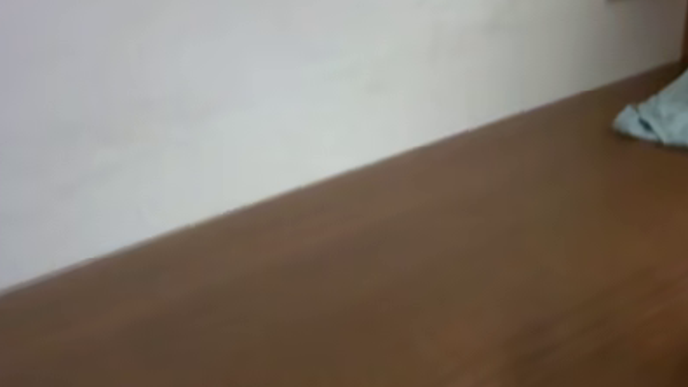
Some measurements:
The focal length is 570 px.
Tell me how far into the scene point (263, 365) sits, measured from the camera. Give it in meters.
It's 0.406m away.
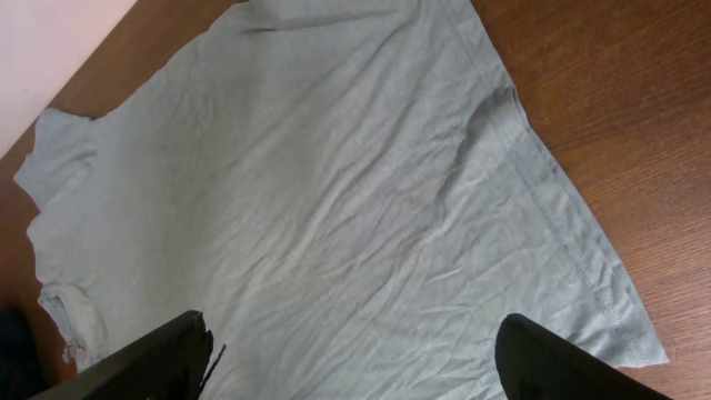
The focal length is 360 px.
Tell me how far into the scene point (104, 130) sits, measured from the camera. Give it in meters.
It's 0.490m away.
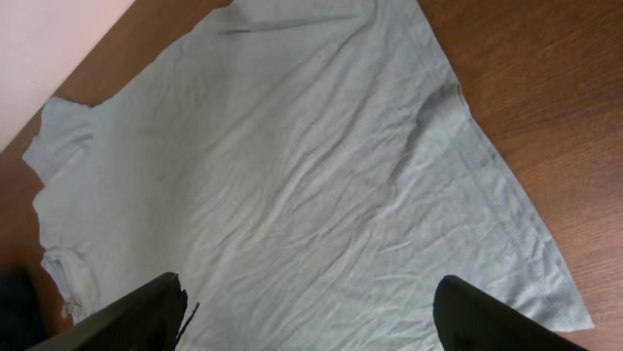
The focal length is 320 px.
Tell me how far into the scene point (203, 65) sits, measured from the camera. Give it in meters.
It's 0.410m away.
